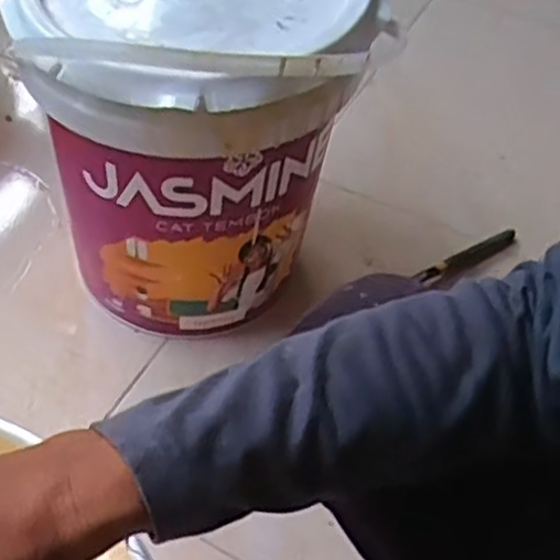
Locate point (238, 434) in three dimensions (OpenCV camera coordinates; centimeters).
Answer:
(-1.5, 5.8, 29.7)

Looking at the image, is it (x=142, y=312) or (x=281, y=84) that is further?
(x=142, y=312)

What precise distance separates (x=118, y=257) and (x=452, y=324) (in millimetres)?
468

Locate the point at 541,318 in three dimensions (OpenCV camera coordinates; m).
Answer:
(0.107, 0.017, 0.357)

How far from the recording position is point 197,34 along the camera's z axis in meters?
0.64

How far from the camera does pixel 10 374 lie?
791mm

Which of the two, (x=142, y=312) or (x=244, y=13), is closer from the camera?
(x=244, y=13)

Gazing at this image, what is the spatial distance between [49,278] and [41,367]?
4.88 inches

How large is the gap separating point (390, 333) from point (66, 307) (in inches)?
22.87

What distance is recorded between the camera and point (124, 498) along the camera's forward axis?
10.73 inches

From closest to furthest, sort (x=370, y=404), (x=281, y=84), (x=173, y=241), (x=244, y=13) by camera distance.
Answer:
(x=370, y=404)
(x=281, y=84)
(x=244, y=13)
(x=173, y=241)

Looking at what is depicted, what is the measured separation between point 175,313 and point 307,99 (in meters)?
0.28

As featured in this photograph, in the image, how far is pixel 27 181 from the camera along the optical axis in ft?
3.25

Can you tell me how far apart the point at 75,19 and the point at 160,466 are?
1.482 feet

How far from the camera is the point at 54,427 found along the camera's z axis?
2.510 feet

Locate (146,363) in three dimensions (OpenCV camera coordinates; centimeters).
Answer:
(-14.0, 8.7, 82.6)

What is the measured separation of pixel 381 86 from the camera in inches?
44.82

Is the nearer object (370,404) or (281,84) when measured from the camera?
(370,404)

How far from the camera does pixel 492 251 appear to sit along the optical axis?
1008 millimetres

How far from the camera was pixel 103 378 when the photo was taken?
79.7 centimetres

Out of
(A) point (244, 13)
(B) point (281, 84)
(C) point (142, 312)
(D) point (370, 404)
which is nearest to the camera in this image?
(D) point (370, 404)

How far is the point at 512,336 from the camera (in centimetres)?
35.3

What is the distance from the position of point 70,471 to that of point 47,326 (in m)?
0.59
